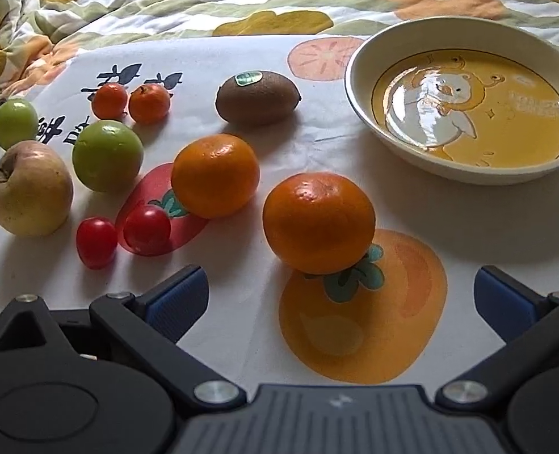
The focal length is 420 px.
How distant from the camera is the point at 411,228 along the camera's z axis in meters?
0.253

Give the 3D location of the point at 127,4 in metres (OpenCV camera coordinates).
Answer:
(-0.443, -0.592, 1.001)

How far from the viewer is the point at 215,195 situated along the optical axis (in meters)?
0.257

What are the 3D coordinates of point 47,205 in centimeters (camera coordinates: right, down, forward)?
(-16.8, -1.0, 27.4)

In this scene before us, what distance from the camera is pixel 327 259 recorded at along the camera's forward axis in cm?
22.1

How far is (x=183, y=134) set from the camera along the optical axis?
34.5cm

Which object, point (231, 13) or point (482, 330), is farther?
point (231, 13)

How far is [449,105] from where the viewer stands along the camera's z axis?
30.2 centimetres

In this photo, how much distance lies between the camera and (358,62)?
31.0 centimetres

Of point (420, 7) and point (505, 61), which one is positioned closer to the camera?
point (505, 61)

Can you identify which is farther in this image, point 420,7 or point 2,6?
point 2,6

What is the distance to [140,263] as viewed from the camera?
0.274 metres

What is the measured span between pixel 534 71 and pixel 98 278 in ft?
1.276

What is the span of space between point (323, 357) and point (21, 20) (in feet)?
3.988

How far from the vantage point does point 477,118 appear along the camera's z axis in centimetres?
28.7

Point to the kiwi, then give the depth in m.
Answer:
(258,96), 0.308 m

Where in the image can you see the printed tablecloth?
[533,230]

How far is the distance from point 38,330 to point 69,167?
1.019ft
